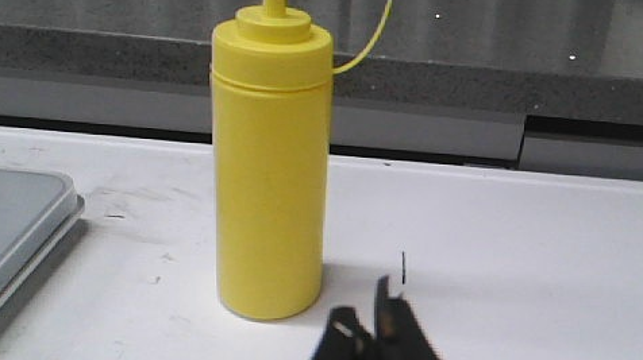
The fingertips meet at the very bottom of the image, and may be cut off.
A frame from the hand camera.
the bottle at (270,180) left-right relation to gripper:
left
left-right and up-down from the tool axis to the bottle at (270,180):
left 5.0 cm and down 5.3 cm
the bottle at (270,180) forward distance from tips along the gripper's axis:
22.3 cm
